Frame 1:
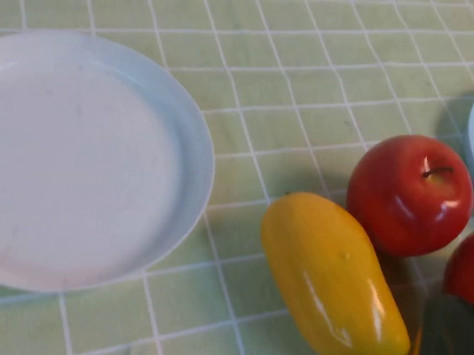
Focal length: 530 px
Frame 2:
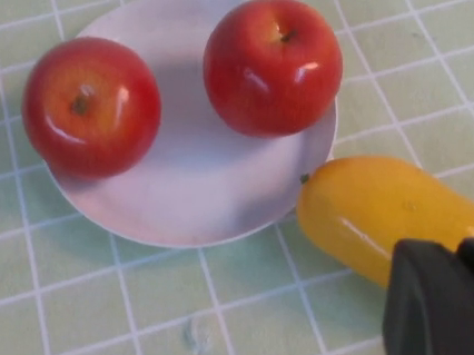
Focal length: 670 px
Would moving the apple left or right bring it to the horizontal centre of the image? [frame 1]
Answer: Left
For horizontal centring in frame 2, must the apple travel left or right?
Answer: Right
